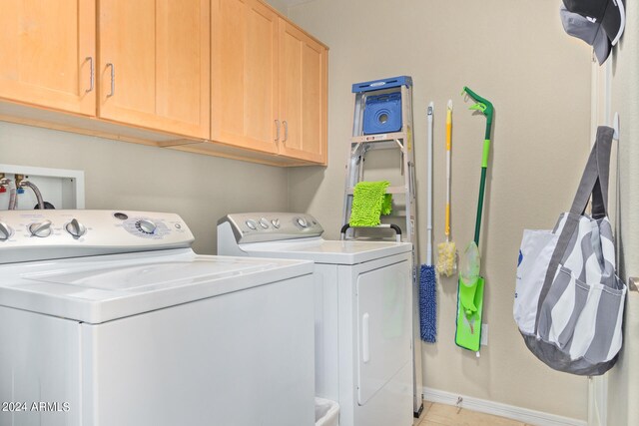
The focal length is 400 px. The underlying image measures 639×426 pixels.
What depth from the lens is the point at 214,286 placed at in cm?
98

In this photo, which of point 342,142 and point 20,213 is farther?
point 342,142

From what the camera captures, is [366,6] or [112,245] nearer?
[112,245]

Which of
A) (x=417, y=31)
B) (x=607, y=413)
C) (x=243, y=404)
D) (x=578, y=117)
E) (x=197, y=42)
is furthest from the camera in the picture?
(x=417, y=31)

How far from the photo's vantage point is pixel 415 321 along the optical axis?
2457mm

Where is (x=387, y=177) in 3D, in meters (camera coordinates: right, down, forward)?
(0.46, -0.24, 2.71)

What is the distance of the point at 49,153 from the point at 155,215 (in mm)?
471

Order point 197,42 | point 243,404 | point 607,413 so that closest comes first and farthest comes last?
point 243,404 < point 607,413 < point 197,42

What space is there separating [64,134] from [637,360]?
1.96 meters

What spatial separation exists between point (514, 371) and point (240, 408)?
6.27ft

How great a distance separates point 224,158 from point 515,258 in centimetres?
180

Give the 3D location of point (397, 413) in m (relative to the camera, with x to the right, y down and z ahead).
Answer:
(0.39, 1.01, 2.03)

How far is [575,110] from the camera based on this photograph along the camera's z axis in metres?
2.20

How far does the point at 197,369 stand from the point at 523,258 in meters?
0.93

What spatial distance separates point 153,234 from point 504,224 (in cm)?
191

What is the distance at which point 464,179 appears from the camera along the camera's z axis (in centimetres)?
248

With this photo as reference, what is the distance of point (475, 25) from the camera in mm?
2441

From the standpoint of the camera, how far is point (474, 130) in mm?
2439

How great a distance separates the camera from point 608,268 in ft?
3.14

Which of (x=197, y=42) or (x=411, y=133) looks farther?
(x=411, y=133)

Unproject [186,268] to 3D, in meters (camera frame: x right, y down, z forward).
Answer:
(-0.40, 0.17, 1.22)

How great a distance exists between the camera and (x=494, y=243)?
94.1 inches

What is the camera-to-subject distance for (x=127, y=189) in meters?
1.87
